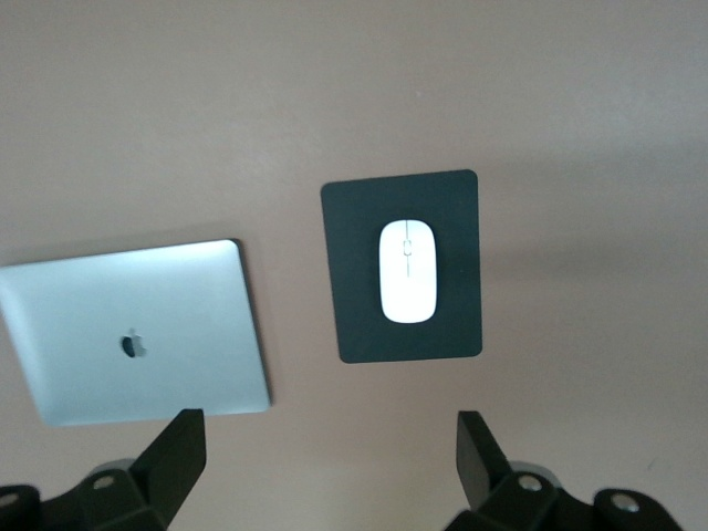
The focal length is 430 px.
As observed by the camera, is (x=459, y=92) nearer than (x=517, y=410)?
Yes

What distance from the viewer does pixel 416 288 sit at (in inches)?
17.73

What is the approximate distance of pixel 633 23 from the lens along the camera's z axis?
0.397 m

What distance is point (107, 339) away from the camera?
0.508 meters

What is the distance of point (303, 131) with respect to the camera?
1.448ft

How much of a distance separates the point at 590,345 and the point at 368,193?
30.0cm

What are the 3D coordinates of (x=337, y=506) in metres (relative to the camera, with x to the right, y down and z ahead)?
(-0.025, 0.306, 0.554)

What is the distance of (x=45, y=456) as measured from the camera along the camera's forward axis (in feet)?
1.857

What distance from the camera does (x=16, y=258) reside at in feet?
1.638

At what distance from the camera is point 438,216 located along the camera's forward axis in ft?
1.486

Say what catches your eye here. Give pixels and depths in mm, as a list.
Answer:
- silver laptop lid (138, 332): 502 mm

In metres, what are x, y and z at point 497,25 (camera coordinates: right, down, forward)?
(0.133, -0.233, 0.405)

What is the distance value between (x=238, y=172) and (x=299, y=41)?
0.473 ft

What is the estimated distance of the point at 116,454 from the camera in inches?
21.95

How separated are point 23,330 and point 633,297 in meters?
0.708

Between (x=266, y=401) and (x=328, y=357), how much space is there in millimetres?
93

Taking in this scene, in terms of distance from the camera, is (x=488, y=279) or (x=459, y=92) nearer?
(x=459, y=92)

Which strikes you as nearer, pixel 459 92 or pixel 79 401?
pixel 459 92
